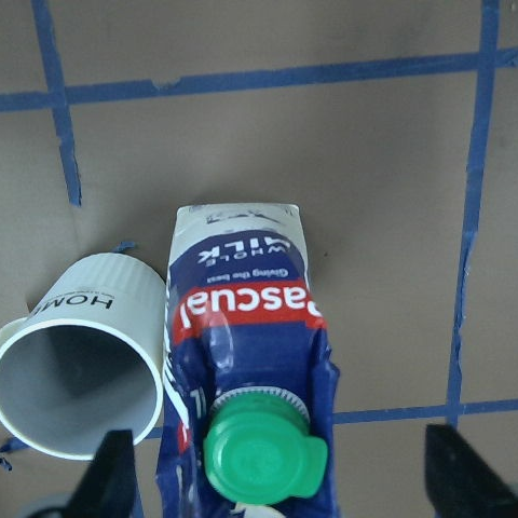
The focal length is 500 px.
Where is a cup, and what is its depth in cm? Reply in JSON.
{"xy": [68, 375], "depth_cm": 30.4}
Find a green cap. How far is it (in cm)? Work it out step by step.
Location: (262, 458)
Endpoints: (204, 448), (327, 448)
Apparent span = 327 − 204 = 123 px
Real span ≈ 3.4 cm
Distance = focal length × real span ÷ apparent span = 500 × 3.4 ÷ 123 = 13.8 cm
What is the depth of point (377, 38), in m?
0.28
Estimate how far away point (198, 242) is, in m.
0.21
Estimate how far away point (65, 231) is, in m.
0.31
